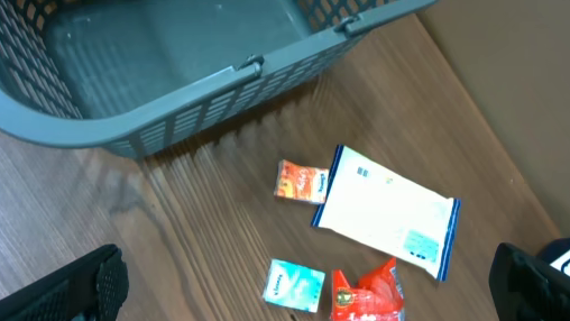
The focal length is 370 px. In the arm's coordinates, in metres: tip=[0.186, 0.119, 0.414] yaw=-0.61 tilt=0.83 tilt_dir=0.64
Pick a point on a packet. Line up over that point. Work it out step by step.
Packet: pixel (367, 310)
Going straight down, the gripper lands at: (201, 256)
Gap right in the image: about 0.215 m
Gap up in the image: about -0.066 m
Image right, in the arm's axes = (cos(yaw), sin(yaw)) = (cos(-0.61), sin(-0.61)) = (0.820, -0.573)
Image up, in the arm's axes = (-sin(yaw), cos(yaw)) = (0.573, 0.820)
Move = gap right * image right + gap up * image up = 0.215 * (0.820, -0.573) + (-0.066) * (0.573, 0.820) = (0.138, -0.177) m
Target = tip + move = (0.186, 0.119) + (0.138, -0.177) = (0.324, -0.058) m
Distance to move = sqrt(0.138^2 + (-0.177)^2) = 0.224 m
Lined up to begin with (within 0.02 m)? 0.224 >= 0.02, so no
